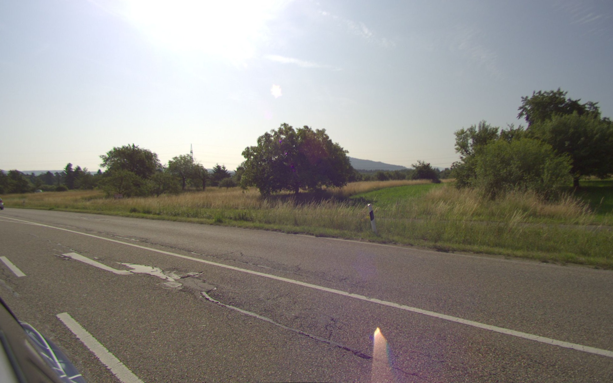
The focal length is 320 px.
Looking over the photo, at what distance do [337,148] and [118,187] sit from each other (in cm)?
3173

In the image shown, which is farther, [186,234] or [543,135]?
[543,135]

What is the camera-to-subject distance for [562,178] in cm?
1556

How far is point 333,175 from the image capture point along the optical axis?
29296mm

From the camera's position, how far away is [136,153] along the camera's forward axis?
203 ft

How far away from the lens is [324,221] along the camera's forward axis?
12566mm

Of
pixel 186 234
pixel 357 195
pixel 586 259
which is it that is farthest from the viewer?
pixel 357 195

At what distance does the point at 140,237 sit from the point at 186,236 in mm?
1482

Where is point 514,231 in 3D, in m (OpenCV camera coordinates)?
(6.30, 1.18, 9.43)

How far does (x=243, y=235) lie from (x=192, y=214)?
879 centimetres

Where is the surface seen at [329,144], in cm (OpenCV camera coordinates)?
(262, -424, 2991)

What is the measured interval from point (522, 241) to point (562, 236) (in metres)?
0.90

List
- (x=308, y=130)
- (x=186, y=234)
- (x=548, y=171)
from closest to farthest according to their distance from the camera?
(x=186, y=234), (x=548, y=171), (x=308, y=130)

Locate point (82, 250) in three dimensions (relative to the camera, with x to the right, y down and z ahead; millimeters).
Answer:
(-5923, 1580, 8616)

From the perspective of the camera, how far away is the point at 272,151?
33410mm

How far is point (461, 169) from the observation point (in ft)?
97.7

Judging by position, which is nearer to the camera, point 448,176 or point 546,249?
point 546,249

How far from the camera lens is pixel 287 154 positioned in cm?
2918

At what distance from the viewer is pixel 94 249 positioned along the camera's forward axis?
28.6 ft

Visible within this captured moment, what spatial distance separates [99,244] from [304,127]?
87.1 ft

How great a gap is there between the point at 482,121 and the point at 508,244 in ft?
74.2

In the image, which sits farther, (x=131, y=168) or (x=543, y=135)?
(x=131, y=168)

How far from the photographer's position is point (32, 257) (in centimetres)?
777
